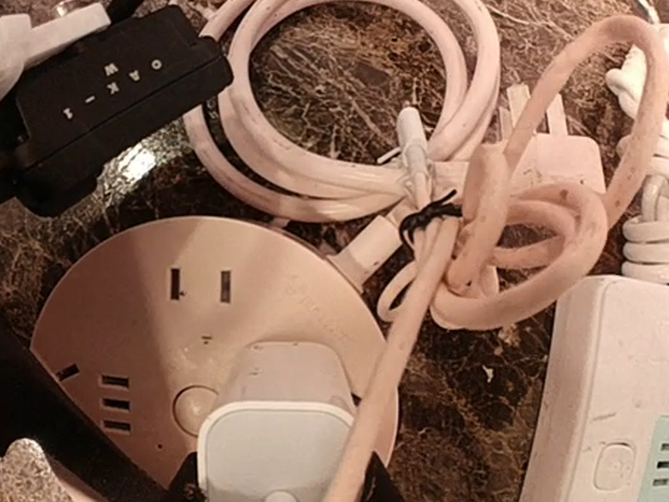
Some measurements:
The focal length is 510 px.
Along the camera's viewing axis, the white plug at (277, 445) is 3.1 in out.
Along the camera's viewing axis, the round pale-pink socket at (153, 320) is 4.9 in out.
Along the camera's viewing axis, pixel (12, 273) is 5.9 in out.
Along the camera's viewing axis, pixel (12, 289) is 5.9 in out.
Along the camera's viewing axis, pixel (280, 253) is 5.0 in out.
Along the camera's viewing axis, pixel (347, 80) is 6.8 in out.
